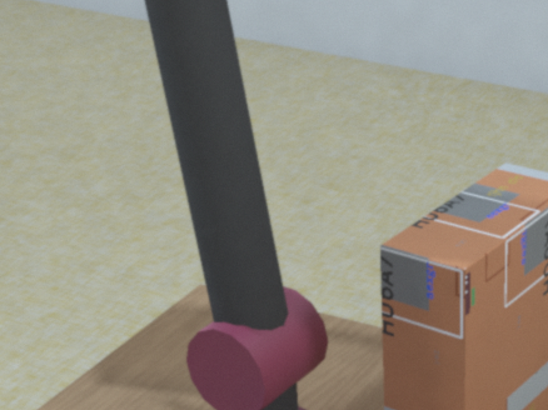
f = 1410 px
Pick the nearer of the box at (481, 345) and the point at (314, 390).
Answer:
The nearer one is the box at (481, 345).
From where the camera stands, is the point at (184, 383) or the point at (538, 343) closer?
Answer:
Should be the point at (538, 343).
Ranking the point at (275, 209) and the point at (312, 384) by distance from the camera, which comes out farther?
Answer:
I'd go with the point at (275, 209).
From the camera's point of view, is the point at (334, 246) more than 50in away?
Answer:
yep
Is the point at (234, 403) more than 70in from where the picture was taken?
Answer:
nope
